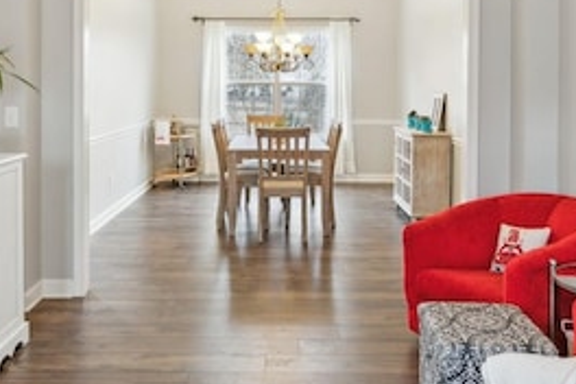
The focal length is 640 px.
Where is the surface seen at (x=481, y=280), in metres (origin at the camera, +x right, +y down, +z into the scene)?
(0.90, 0.39, 3.12)

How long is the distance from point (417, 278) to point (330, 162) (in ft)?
7.63

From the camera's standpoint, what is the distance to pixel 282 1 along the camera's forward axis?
813cm

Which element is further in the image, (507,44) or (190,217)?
(190,217)

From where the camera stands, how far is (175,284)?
430 centimetres

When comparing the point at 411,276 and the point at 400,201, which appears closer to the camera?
the point at 411,276

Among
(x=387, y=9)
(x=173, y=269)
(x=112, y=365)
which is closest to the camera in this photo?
(x=112, y=365)

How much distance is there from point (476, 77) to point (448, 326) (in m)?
1.83

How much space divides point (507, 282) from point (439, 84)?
3817 mm

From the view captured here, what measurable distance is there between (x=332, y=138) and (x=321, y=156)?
0.59 feet

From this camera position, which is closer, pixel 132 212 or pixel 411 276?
pixel 411 276

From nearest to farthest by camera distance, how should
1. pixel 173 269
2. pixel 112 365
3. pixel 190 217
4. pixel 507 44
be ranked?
pixel 112 365
pixel 507 44
pixel 173 269
pixel 190 217

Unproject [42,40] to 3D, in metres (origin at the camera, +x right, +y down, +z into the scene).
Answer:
(-1.47, -0.91, 3.72)

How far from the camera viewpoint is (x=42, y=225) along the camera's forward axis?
3.94 metres

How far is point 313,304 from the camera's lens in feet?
13.0

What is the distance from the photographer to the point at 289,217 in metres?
6.01

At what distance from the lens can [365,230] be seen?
5.88m

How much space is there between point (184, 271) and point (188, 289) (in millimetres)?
380

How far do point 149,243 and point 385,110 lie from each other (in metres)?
4.19

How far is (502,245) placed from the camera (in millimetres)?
3312

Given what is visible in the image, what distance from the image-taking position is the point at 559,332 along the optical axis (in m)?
2.80

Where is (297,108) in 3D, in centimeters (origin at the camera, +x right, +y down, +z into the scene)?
(13, -115, 851)

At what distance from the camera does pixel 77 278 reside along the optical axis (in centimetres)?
404
